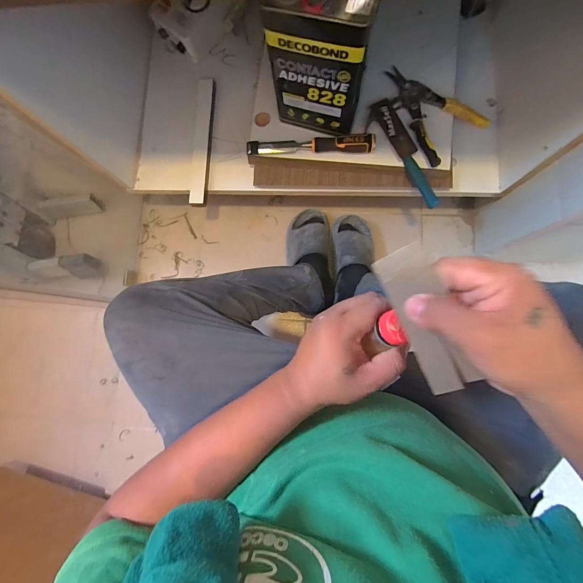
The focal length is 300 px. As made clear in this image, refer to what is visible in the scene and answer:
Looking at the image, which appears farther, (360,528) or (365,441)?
(365,441)

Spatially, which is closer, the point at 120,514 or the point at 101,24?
the point at 120,514

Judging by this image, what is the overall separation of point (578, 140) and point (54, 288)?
123.2 centimetres

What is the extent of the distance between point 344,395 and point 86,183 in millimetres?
945

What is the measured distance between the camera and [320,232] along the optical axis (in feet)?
2.477

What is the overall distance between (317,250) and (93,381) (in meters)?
0.751

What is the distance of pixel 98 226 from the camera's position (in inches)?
35.26

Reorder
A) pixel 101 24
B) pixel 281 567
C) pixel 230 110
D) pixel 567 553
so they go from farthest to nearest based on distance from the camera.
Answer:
pixel 230 110 → pixel 101 24 → pixel 281 567 → pixel 567 553

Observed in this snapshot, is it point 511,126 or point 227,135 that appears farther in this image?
point 227,135

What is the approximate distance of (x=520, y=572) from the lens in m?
0.154

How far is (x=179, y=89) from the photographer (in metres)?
0.736

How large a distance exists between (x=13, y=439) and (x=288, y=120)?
1.150 meters

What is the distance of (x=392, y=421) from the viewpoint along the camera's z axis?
0.979 ft

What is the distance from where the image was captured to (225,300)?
549 millimetres

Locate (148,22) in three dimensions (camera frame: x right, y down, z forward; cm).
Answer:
(-36.1, -67.9, 75.5)

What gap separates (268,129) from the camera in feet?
2.212

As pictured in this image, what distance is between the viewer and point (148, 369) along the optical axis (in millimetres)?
429

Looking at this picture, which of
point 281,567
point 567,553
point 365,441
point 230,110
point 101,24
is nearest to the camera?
point 567,553

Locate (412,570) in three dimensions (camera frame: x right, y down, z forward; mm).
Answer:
(76, 176, 189)

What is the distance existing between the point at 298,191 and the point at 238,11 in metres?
0.448

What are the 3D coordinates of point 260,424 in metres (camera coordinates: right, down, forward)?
(-0.030, 0.128, 0.289)

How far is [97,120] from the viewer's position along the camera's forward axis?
0.697 m

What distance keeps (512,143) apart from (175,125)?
2.517ft
